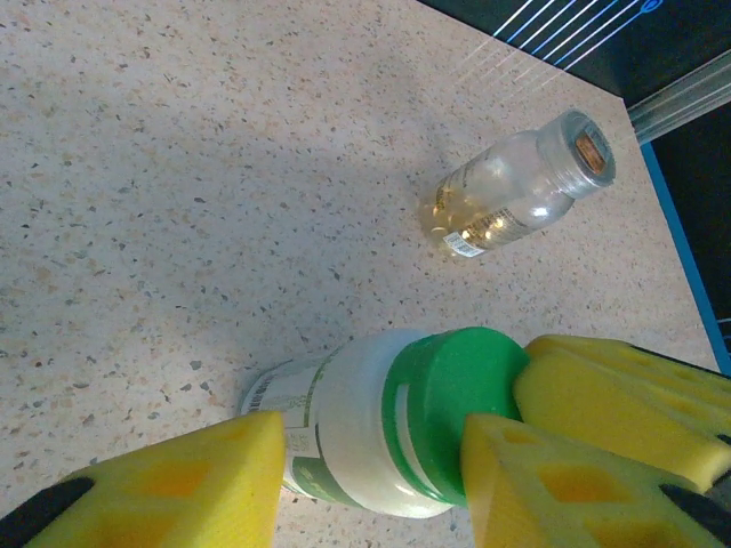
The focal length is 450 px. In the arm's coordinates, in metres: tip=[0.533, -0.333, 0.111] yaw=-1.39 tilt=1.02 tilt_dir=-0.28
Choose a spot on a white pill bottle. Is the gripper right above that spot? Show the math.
White pill bottle: at (343, 428)
Going straight down, the gripper lands at: (223, 445)
Gap right in the image ~ 0.007 m
Gap up in the image ~ 0.003 m
Image right, in the arm's axes = (cos(yaw), sin(yaw)) = (cos(-1.39), sin(-1.39)) = (0.180, -0.984)
Image up, in the arm's axes = (-sin(yaw), cos(yaw)) = (0.984, 0.180)
Move = gap right * image right + gap up * image up = 0.007 * (0.180, -0.984) + 0.003 * (0.984, 0.180) = (0.004, -0.006) m
Goal = tip + move = (0.533, -0.333) + (0.004, -0.006) = (0.537, -0.339) m
Distance to move = sqrt(0.004**2 + (-0.006)**2) = 0.007 m
Lined up (within 0.02 m)? 0.007 < 0.02, so yes
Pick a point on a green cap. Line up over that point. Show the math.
Green cap: at (457, 388)
Going straight down, the gripper lands at: (223, 445)
Gap right in the image ~ 0.018 m
Gap up in the image ~ 0.011 m
Image right, in the arm's axes = (cos(yaw), sin(yaw)) = (cos(-1.39), sin(-1.39)) = (0.180, -0.984)
Image up, in the arm's axes = (-sin(yaw), cos(yaw)) = (0.984, 0.180)
Move = gap right * image right + gap up * image up = 0.018 * (0.180, -0.984) + 0.011 * (0.984, 0.180) = (0.014, -0.016) m
Goal = tip + move = (0.533, -0.333) + (0.014, -0.016) = (0.547, -0.349) m
Distance to move = sqrt(0.014**2 + (-0.016)**2) = 0.021 m
Lined up before the move (within 0.02 m)? 0.021 >= 0.02, so no
